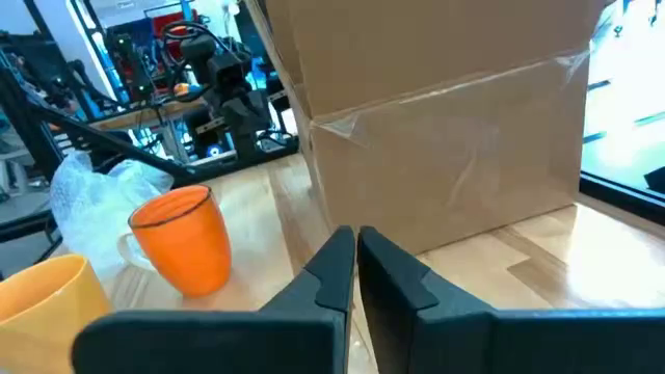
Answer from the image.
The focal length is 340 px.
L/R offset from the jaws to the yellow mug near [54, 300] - 9.1 in left.
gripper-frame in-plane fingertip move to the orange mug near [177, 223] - 6.3 in left, 3.5 in down.
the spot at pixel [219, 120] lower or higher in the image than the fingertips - Higher.
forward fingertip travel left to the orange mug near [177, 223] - 7.6 in.
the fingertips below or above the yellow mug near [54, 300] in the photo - Above.
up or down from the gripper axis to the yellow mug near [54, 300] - Down.
